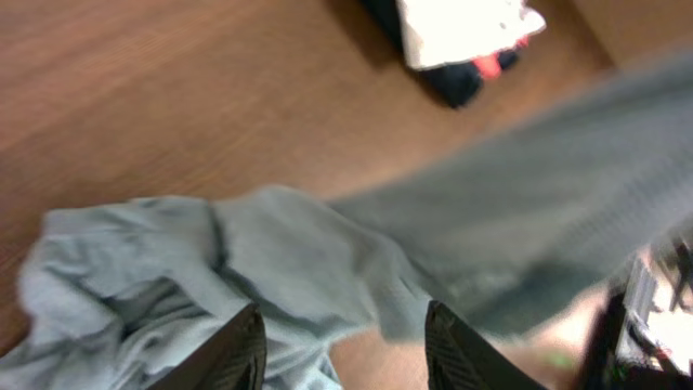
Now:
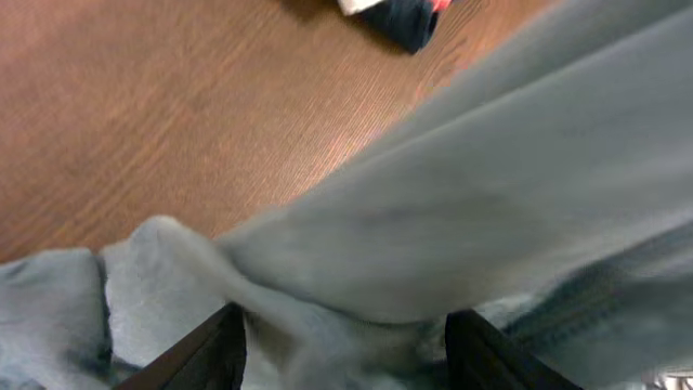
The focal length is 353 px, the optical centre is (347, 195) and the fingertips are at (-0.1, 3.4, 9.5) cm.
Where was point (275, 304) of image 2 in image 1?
[363, 229]
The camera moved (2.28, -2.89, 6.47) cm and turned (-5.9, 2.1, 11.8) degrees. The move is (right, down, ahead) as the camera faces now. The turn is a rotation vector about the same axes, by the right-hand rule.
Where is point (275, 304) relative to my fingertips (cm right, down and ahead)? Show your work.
Same point in image 1: (363, 229)
Lens distortion: small
With the camera's turn undone = (363, 229) rotated by (5.9, -2.1, -11.8) degrees = (353, 190)
Parallax in y = 190 - 304 = -114 px
Pixels from centre = 190 - 195 = -5 px
Depth = (focal length * move down - pixels from centre * move ahead) / parallax = (353 * (-2.89) - (-5) * 6.47) / (-114) = (-1020.17 - (-32.35)) / (-114) = -987.82 / (-114) = 8.7 cm
Right of the camera = (x - centre x) * depth / focal length = (275 - 347) * 8.7 / 353 = -1.8 cm
Down from the camera = (y - centre y) * depth / focal length = (304 - 195) * 8.7 / 353 = 2.7 cm
Offset = (right, down, depth) - fingertips = (-1.8, 2.7, 8.7) - (-0.1, 3.4, 9.5) = (-1.7, -0.7, -0.8) cm
Is that point where the fingertips would close? yes
